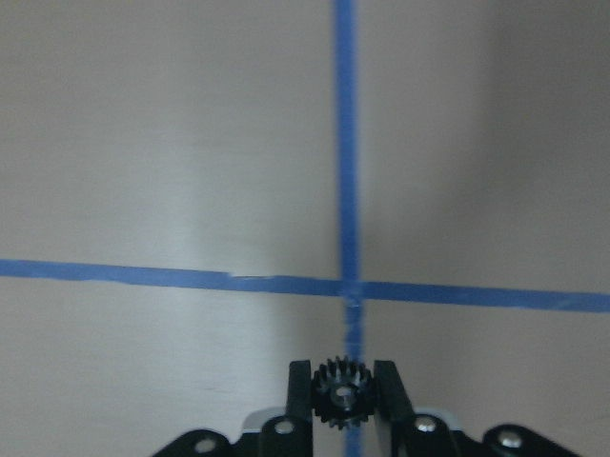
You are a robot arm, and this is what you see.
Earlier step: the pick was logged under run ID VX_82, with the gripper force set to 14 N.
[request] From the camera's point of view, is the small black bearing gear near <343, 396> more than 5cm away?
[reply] Yes
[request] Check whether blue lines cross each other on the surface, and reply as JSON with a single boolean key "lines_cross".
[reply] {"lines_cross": true}
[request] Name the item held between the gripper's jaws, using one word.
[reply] Gear
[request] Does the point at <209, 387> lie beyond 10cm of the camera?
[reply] Yes
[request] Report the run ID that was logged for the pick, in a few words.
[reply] Run ID VX_82
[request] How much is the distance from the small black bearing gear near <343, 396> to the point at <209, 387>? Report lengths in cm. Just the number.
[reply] 14.2
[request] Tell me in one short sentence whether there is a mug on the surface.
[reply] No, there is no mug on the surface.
